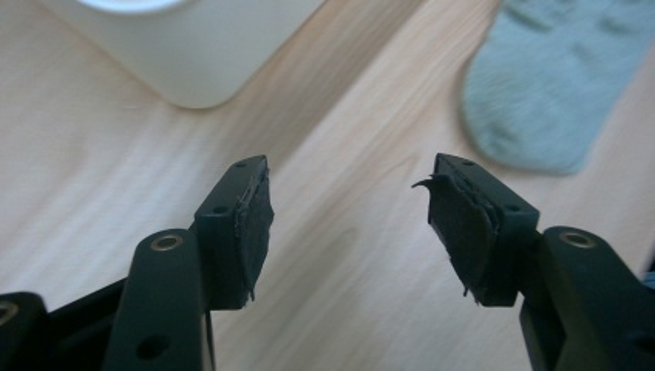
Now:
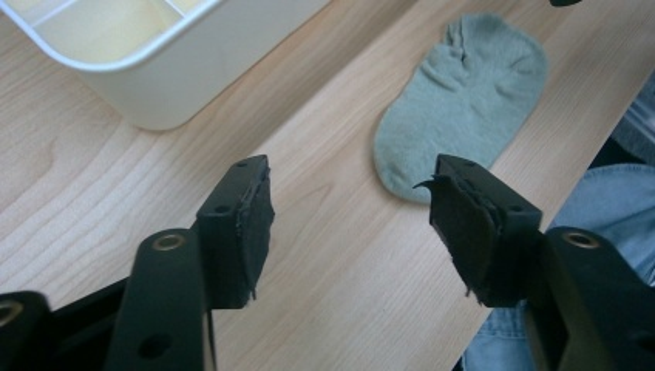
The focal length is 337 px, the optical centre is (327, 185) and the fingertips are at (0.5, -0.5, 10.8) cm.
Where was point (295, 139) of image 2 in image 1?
[365, 107]
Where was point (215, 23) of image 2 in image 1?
out of view
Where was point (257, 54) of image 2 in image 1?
[310, 7]
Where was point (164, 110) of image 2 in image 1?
[206, 84]
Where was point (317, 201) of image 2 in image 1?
[402, 178]
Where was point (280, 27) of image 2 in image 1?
out of view
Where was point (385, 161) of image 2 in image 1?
[482, 122]
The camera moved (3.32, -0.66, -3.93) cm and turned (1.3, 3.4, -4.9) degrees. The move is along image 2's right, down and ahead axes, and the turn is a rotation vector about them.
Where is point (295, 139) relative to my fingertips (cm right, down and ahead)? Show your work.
In image 1: (365, 107)
Lens distortion: small
Corrected for the turn = (365, 107) rotated by (-1.3, -3.4, 4.9) degrees = (351, 118)
Shift in x = 351 - 295 = 56 px
Pixels from centre = 351 - 327 = 24 px
Depth = (focal length * move right - pixels from centre * move ahead) / shift = (337 * 3.32 - 24 * (-3.93)) / 56 = (1118.84 - (-94.32)) / 56 = 1213.16 / 56 = 21.7 cm
Right of the camera = (x - centre x) * depth / focal length = (295 - 327) * 21.7 / 337 = -2.1 cm
Down from the camera = (y - centre y) * depth / focal length = (139 - 185) * 21.7 / 337 = -3.0 cm
Offset = (right, down, depth) - fingertips = (-2.1, -3.0, 21.7) - (0.5, -0.5, 10.8) = (-2.6, -2.5, 10.9) cm
Between the fingers? no
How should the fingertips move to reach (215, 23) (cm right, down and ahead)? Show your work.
In image 1: out of view, so can't triangulate
Depth by eye ~ 15.3 cm
Right of the camera = (x - centre x) * depth / focal length = (215 - 327) * 15.3 / 337 = -5.1 cm
Down from the camera = (y - centre y) * depth / focal length = (23 - 185) * 15.3 / 337 = -7.4 cm
Offset = (right, down, depth) - fingertips = (-5.1, -7.4, 15.3) - (0.5, -0.5, 10.8) = (-5.6, -6.9, 4.5) cm
Between the fingers? no
